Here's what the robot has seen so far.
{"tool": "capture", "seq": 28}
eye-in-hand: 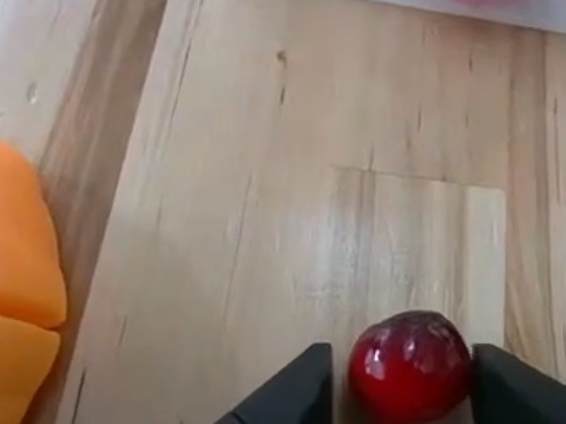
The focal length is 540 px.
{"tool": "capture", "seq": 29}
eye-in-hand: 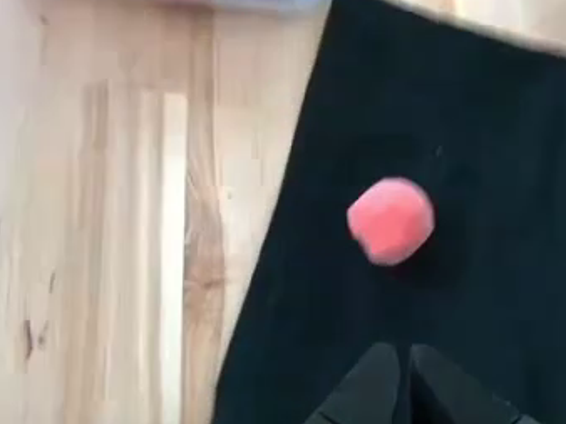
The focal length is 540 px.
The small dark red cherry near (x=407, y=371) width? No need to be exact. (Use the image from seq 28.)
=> 22 millimeters
